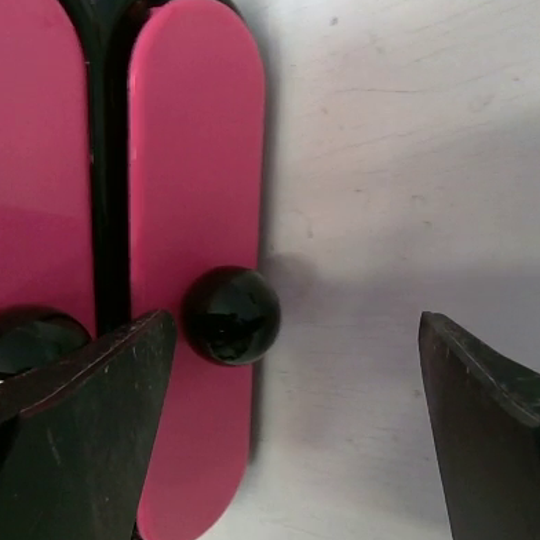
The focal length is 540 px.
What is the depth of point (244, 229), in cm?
18.0
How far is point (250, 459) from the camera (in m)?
0.22
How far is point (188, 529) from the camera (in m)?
0.19
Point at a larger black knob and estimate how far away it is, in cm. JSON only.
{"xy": [230, 306], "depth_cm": 16.1}
